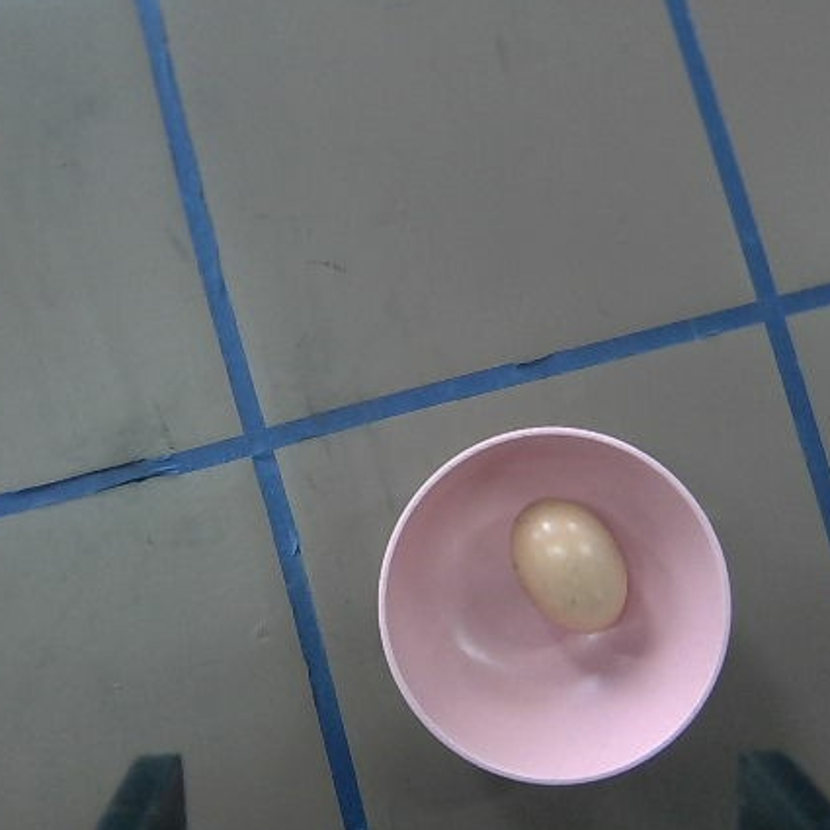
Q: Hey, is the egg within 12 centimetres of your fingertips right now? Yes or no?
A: no
